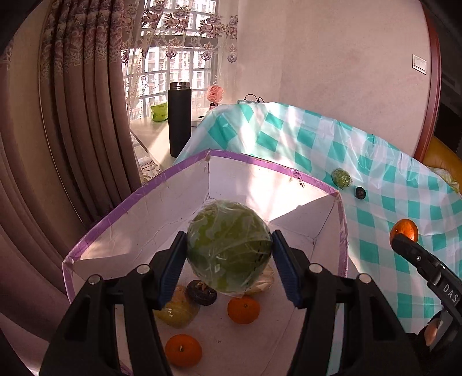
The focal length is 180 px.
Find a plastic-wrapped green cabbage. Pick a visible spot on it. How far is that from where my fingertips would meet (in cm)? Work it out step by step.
Where the fingertips would meet: at (230, 236), depth ≈ 13.1 cm
Plastic-wrapped green cabbage: at (230, 244), depth ≈ 9.3 cm
Ahead = object depth − fingertip depth = 9.3 − 13.1 = -3.8 cm
Right of the fingertips ≈ 0.0 cm
Down from the fingertips ≈ -0.5 cm
Total distance = √(ahead² + right² + down²) = √((-3.8)² + 0.0² + (-0.5)²) = 3.8 cm
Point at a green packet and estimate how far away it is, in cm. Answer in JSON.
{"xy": [159, 111], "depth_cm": 82.1}
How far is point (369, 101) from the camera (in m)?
0.642
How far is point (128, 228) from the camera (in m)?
0.214
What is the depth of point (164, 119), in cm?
85.1
